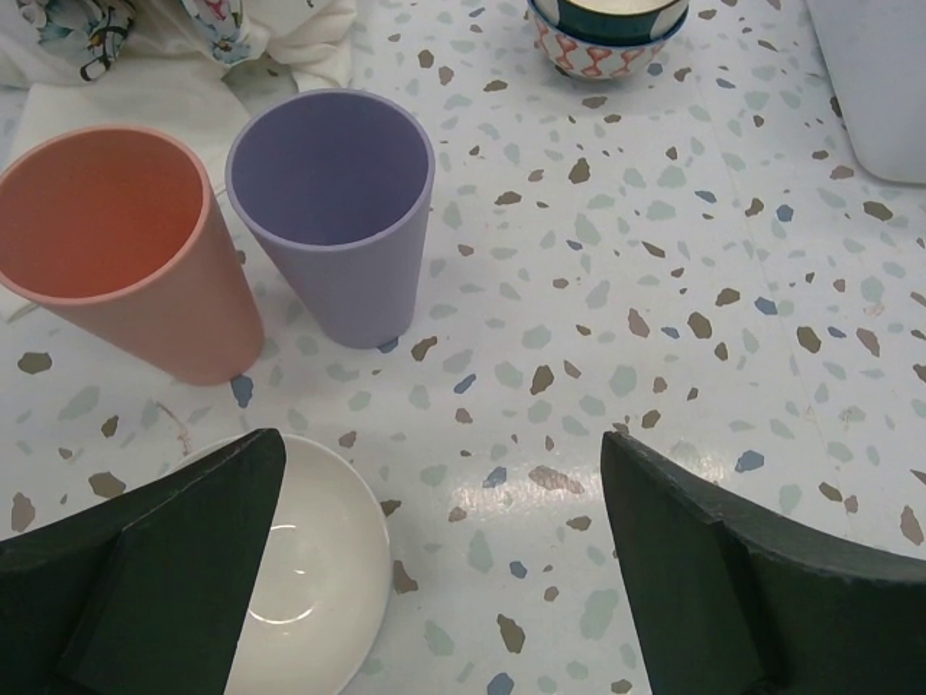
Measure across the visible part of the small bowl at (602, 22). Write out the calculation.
Actual span ≈ 8.4 cm
Opposite edges: (550, 23), (676, 23)
Span in pixels = 676 − 550 = 126 px
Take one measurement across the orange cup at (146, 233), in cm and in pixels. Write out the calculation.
Actual span ≈ 8.5 cm
Opposite edges: (93, 334), (190, 151)
Span in pixels = √((190 − 93)² + (334 − 151)²) = 207 px
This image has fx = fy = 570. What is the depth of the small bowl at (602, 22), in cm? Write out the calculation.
Depth = focal length × actual span / span in pixels = 570 × 8.4 / 126 = 38.0 cm
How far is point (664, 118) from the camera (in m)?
0.428
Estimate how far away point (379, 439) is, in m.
0.318
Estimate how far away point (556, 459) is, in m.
0.319
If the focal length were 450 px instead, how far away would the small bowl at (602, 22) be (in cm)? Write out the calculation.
Depth = focal length × actual span / span in pixels = 450 × 8.4 / 126 = 30.0 cm
